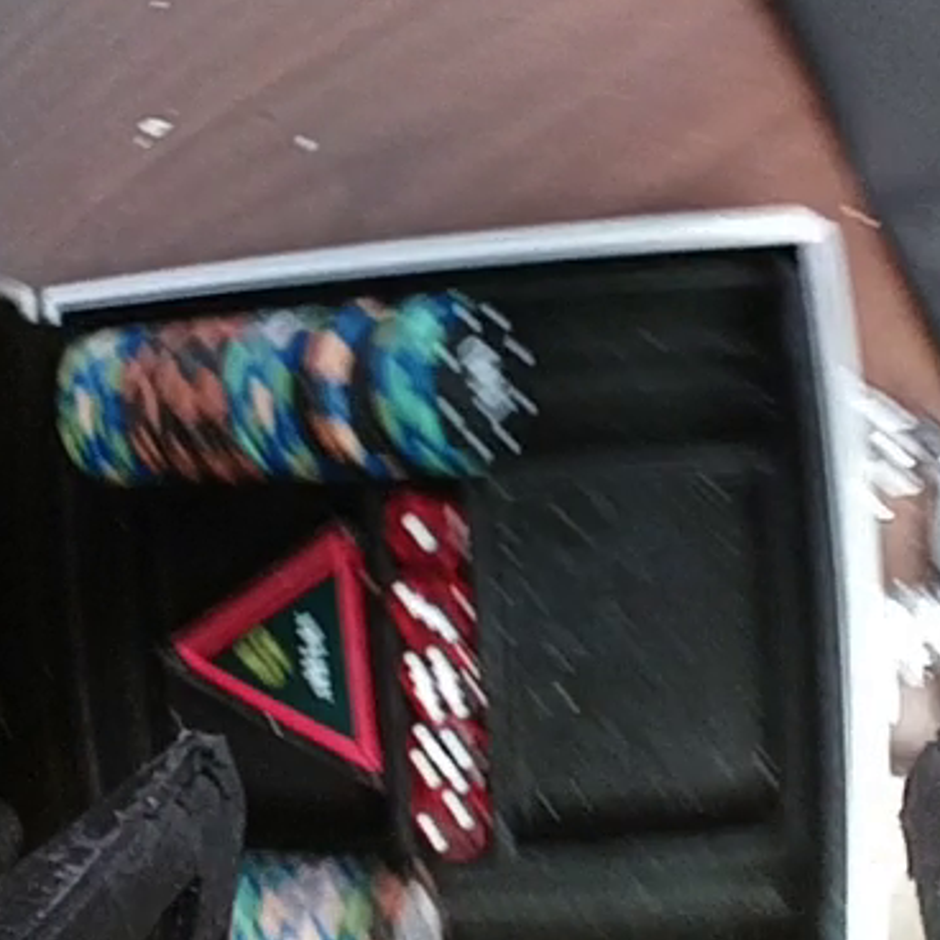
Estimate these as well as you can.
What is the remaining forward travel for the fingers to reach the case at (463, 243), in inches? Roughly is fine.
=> 5
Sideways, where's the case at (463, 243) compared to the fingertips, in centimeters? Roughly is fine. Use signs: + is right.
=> -3
